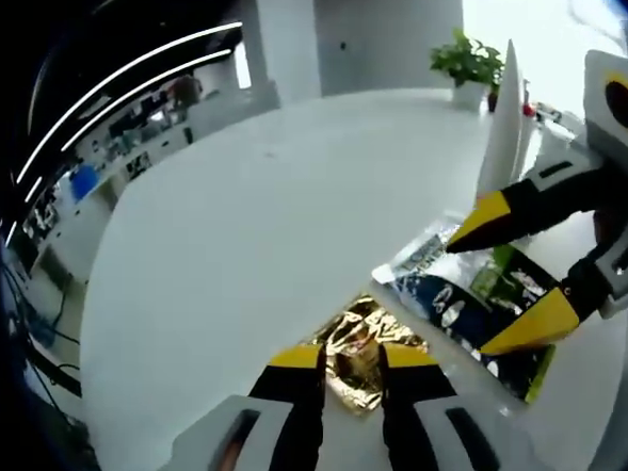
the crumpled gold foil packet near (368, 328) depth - 13.7 cm
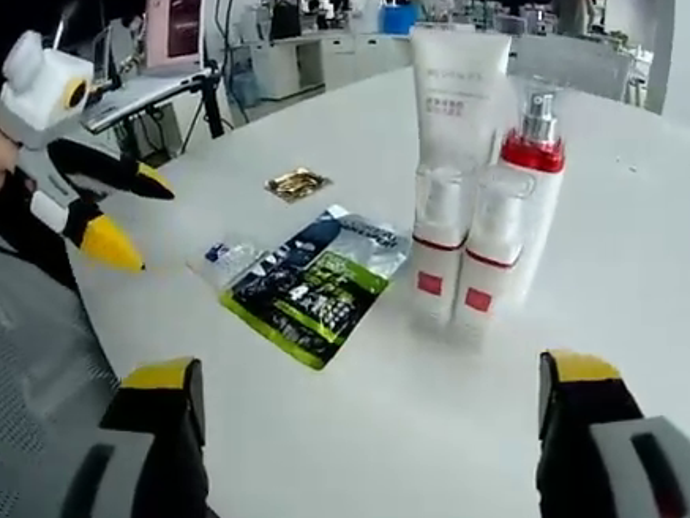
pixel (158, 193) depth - 26.3 cm
